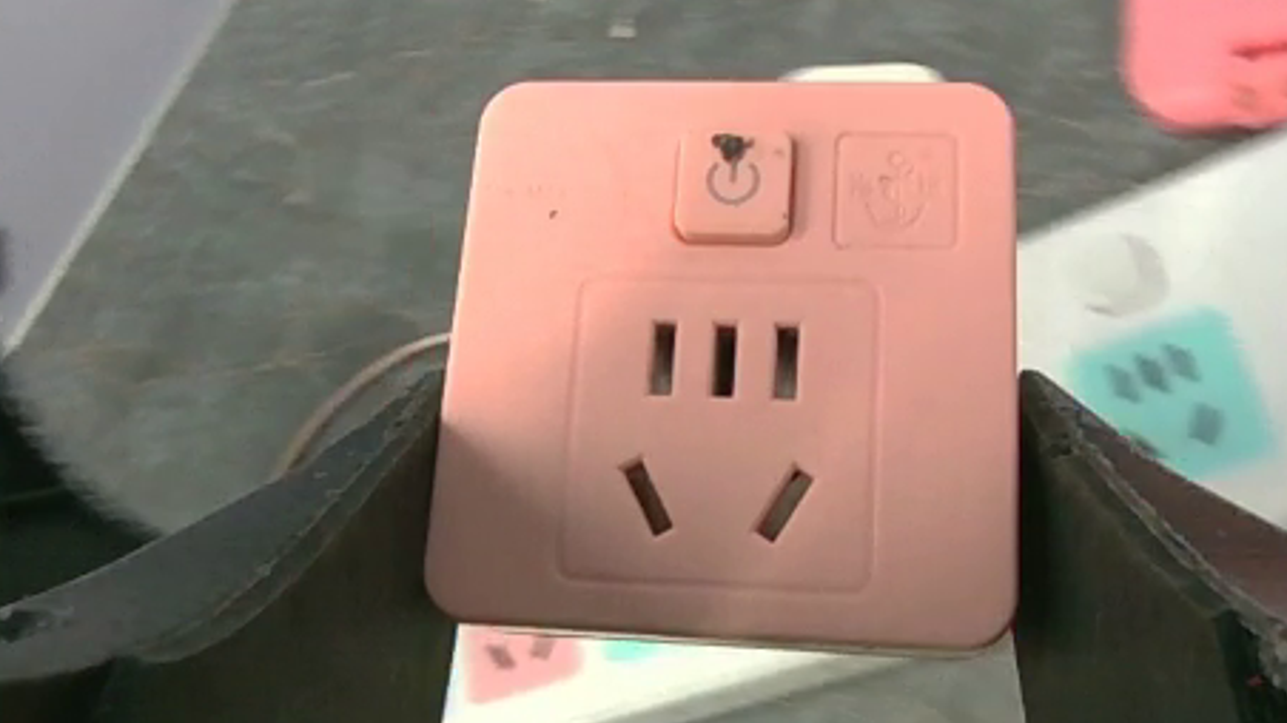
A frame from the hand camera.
When painting this scene from back to front, would the pink cube-shaped plastic plug adapter @ 724,439 be painted after the white adapter @ 1254,317?
=> yes
Of the white adapter @ 1254,317 or the pink cube-shaped plastic plug adapter @ 724,439, which one would someone be wrong to call the one on the left in this photo?
=> the white adapter
From the camera's view, which side of the pink cube-shaped plastic plug adapter @ 724,439 should you push, right or left, to slide it away from the white adapter @ 1254,317?
=> right
For the pink cube-shaped plastic plug adapter @ 724,439 and the white adapter @ 1254,317 to be equally far from the camera by moving only the pink cube-shaped plastic plug adapter @ 724,439, should the pink cube-shaped plastic plug adapter @ 724,439 go toward the camera or away from the camera?
=> away from the camera
